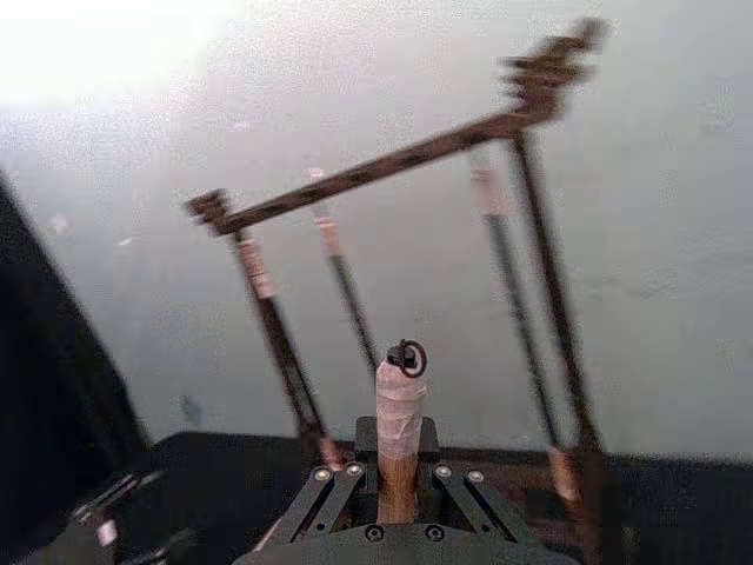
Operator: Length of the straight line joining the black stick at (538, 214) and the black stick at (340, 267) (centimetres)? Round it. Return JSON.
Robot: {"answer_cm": 14}
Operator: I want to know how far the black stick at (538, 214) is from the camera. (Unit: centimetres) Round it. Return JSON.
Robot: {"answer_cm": 26}
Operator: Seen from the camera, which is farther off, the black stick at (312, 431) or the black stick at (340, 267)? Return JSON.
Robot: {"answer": "black stick at (312, 431)"}
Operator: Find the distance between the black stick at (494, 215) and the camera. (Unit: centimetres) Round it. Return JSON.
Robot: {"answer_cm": 26}
